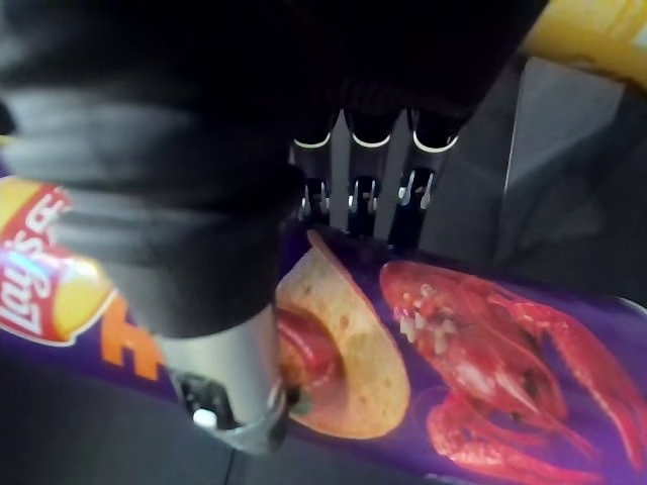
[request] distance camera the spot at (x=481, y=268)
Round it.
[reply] Around 10 centimetres
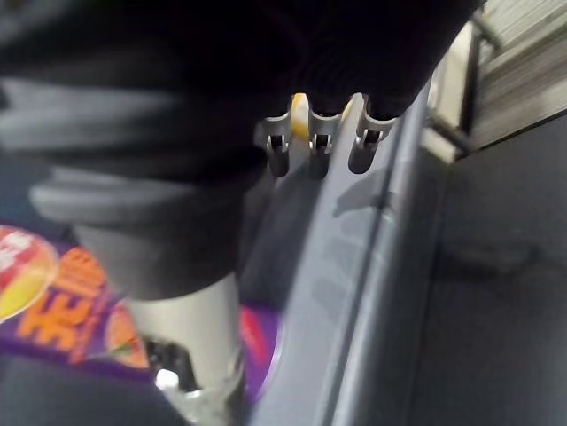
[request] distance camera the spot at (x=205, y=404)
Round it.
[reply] Around 9 centimetres
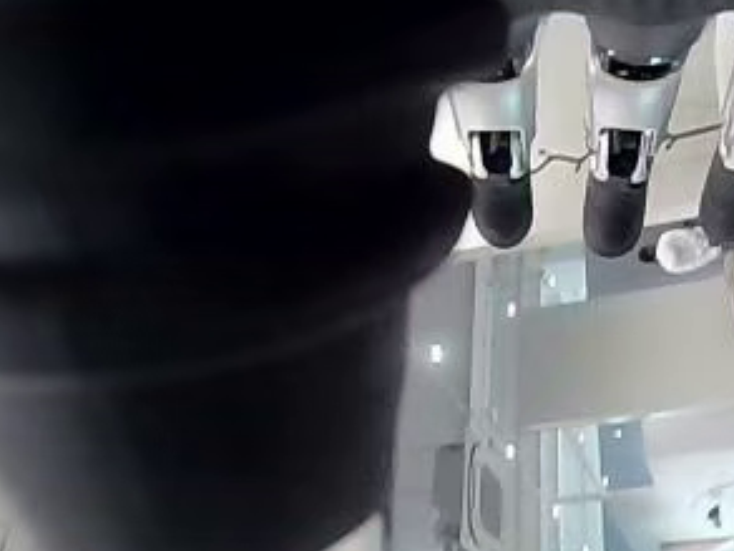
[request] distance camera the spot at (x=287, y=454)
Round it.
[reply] Around 6 centimetres
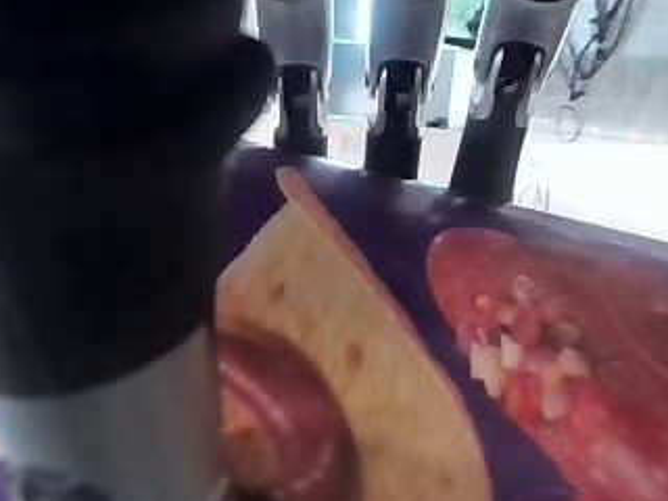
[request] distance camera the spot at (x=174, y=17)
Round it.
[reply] Around 5 centimetres
